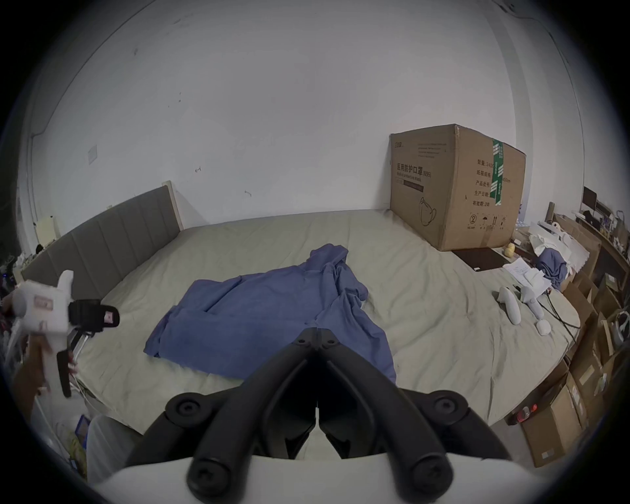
Verify: the spot at pixel (474, 195) has smaller depth from the camera than the spot at pixel (325, 204). Reply YES or NO. YES
does the camera sit more than 56 centimetres from the spot at pixel (351, 169)
Reply YES or NO. YES
Could you estimate how far the spot at pixel (339, 219) is from the camera in cm? No need to be exact. I'd estimate 101 centimetres.
What distance is the spot at pixel (177, 201) from the camera at in cm? No need to be exact. Its depth is about 111 centimetres.
